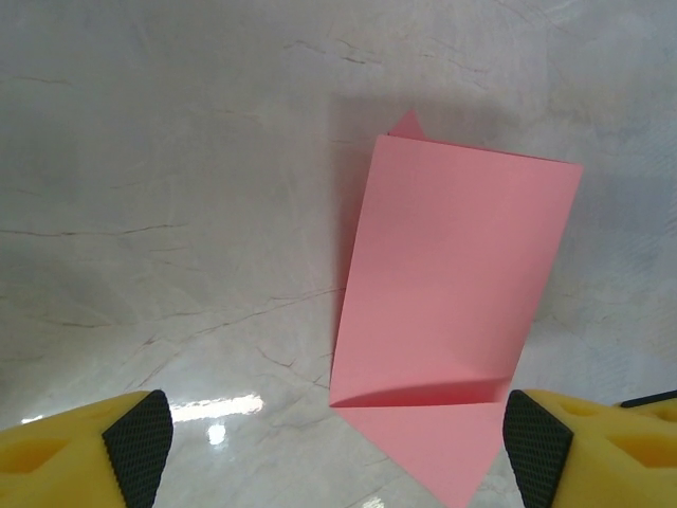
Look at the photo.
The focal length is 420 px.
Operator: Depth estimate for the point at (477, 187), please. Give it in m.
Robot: ~0.156 m
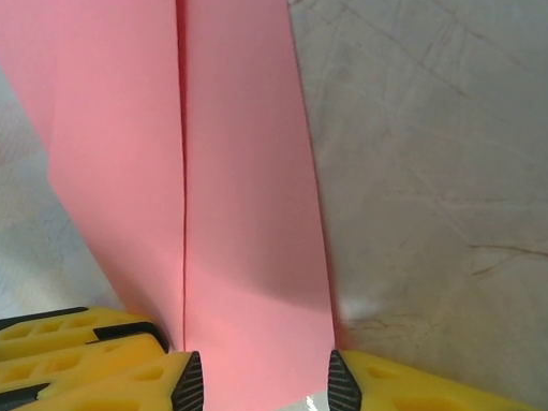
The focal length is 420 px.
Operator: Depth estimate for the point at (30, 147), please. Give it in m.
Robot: ~0.151 m
